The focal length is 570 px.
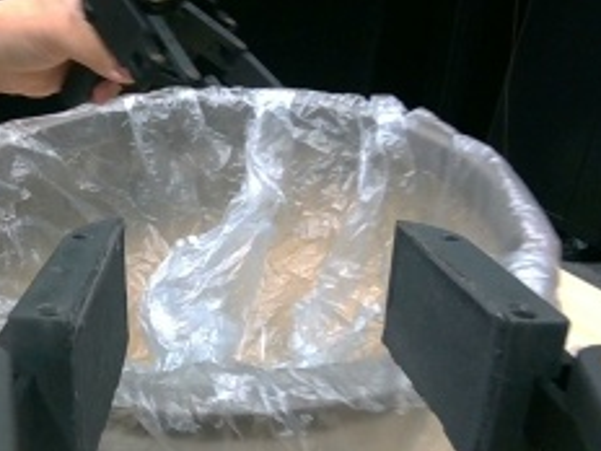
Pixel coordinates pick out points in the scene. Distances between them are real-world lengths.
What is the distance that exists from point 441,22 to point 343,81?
1.066 ft

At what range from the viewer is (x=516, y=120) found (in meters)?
1.803

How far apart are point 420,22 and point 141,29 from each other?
168.3 cm

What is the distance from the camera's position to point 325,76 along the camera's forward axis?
172.5 cm

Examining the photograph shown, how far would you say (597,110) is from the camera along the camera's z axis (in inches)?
65.53

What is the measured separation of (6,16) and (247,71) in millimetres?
160

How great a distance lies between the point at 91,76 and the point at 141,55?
72 millimetres

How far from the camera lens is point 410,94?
191.6 centimetres

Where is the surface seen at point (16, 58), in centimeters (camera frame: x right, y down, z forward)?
(-18.7, -11.1, 34.7)

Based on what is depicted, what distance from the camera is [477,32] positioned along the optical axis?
1.720 meters

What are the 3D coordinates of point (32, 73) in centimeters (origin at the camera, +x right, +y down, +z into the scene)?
(-18.2, -10.4, 35.9)

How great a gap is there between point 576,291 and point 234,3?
112.0 centimetres

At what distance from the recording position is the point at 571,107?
169.8 cm

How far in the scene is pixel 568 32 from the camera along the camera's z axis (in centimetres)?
162.1

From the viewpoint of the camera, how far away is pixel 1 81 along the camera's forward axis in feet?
1.195

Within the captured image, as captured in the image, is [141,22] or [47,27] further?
[47,27]

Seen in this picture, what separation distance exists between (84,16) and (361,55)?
60.93 inches

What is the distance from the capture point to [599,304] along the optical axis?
595 millimetres

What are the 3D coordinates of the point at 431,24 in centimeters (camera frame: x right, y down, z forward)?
(38.5, -60.7, 177.8)
